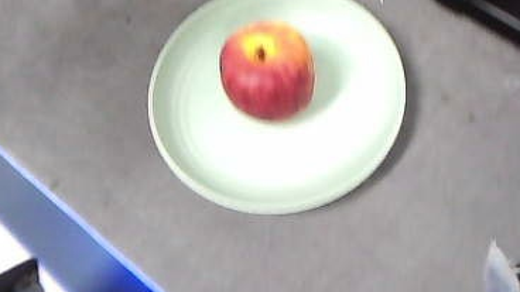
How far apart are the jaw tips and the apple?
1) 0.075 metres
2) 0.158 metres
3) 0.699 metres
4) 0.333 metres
4
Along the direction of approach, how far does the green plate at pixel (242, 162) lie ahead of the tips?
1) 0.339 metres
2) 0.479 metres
1
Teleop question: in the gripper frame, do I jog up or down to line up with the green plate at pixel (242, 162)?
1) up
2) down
2
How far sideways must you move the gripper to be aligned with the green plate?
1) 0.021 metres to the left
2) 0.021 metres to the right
1
